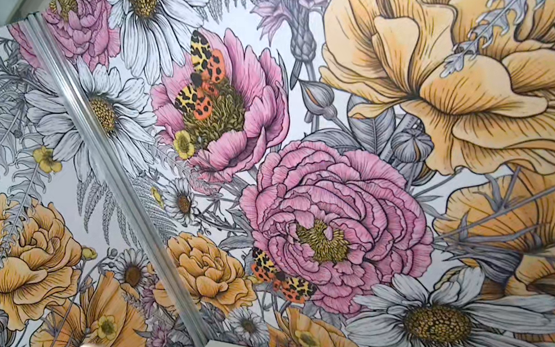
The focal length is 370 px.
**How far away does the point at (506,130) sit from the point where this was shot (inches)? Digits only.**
21.6

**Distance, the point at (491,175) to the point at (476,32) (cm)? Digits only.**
17.3

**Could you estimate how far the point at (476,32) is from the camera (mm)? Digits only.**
519

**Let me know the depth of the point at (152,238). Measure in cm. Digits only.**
96.7

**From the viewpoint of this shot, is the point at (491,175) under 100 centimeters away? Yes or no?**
Yes

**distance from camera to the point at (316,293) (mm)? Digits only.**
804

